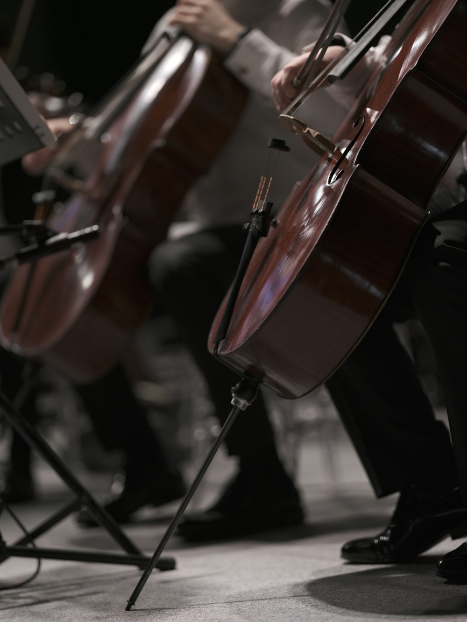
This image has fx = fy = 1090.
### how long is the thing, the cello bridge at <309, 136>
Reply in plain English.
My estimate is 9 cm.

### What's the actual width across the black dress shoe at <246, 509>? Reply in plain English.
Somewhere near 11 cm.

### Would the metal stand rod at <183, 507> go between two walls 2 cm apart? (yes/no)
Yes.

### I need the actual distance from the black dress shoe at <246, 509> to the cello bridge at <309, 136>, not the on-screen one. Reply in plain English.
Looks like 85 cm.

